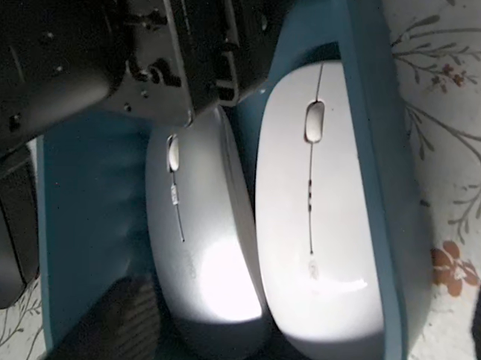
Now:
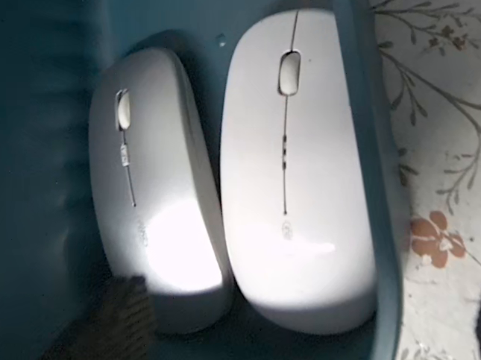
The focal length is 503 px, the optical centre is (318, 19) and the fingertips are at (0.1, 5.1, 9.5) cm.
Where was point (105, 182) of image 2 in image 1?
[159, 219]
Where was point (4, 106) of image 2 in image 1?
[77, 147]
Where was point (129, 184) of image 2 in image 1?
[179, 221]
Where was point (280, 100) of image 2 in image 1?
[306, 147]
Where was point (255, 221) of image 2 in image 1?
[286, 260]
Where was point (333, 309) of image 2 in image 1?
[358, 342]
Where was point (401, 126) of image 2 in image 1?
[413, 161]
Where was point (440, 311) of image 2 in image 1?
[459, 340]
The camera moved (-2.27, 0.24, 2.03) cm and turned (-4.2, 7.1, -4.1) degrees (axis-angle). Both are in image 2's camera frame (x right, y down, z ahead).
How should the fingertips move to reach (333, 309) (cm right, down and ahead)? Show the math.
In image 1: (358, 342)
Lens distortion: small
Corrected for the turn = (358, 342) rotated by (4.2, -7.1, 4.1) degrees = (274, 292)
Disparity in x = 274 − 333 = -59 px
Pixels from centre = 274 − 318 = -44 px
Depth = (focal length × move right − pixels from centre × move ahead) / disparity = (503 × (-2.27) − (-44) × 2.03) / (-59) = (-1141.81 − (-89.32)) / (-59) = -1052.49 / (-59) = 17.8 cm
Right of the camera ≈ 0.6 cm
Down from the camera ≈ 9.6 cm
From the fingertips = (right, down, depth) − fingertips = (0.6, 9.6, 17.8) − (0.1, 5.1, 9.5) = (0.5, 4.5, 8.3) cm
Would the fingertips close on that exact spot? no
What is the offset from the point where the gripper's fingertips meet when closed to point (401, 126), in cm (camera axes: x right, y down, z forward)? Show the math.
In image 1: (413, 161)
Lens distortion: small
Corrected for the turn = (413, 161) rotated by (4.2, -7.1, 4.1) degrees = (340, 124)
Disparity in x = 340 − 401 = -61 px
Pixels from centre = 340 − 318 = 22 px
Depth = (focal length × move right − pixels from centre × move ahead) / disparity = (503 × (-2.27) − 22 × 2.03) / (-61) = (-1141.81 − 44.66) / (-61) = -1186.47 / (-61) = 19.5 cm
Right of the camera ≈ 3.2 cm
Down from the camera ≈ 3.8 cm
From the fingertips = (right, down, depth) − fingertips = (3.2, 3.8, 19.5) − (0.1, 5.1, 9.5) = (3.1, -1.3, 10.0) cm
Would the fingertips close on that exact spot? no
